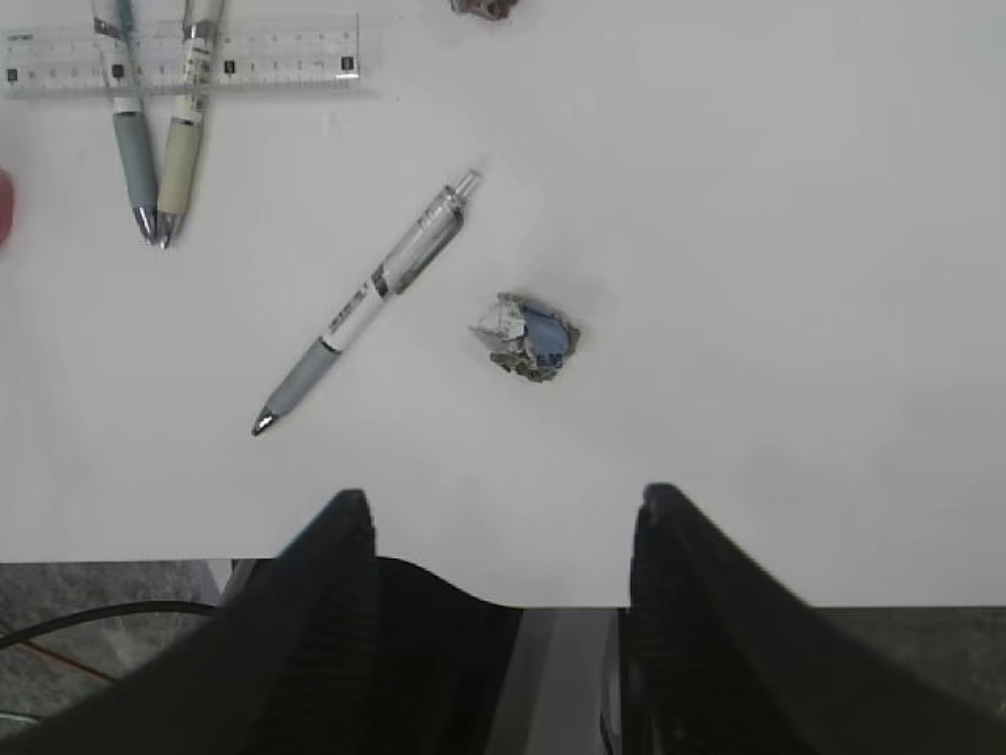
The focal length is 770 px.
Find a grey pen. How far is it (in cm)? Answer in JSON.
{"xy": [442, 220], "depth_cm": 31.1}
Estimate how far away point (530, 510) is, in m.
0.333
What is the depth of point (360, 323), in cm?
32.5
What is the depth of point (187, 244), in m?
0.340
